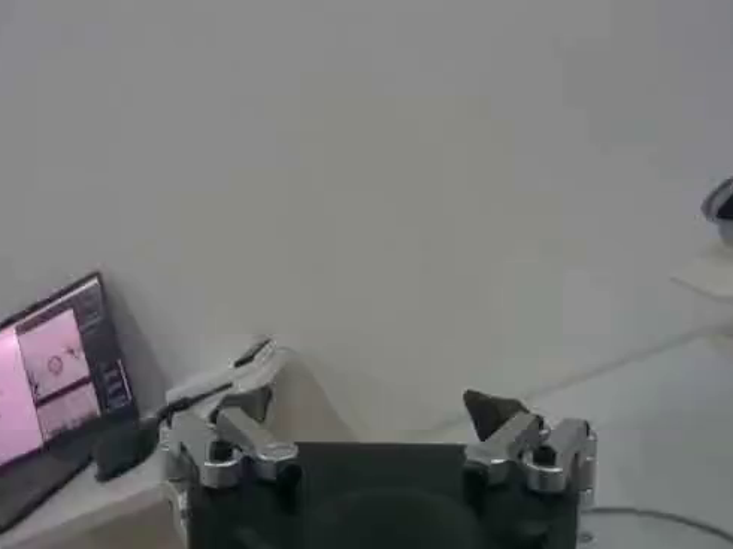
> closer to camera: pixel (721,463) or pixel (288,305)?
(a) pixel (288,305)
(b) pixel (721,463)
(b)
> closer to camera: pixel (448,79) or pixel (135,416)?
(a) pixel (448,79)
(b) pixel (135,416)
(a)
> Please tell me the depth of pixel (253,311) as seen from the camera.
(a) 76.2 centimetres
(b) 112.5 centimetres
(a)
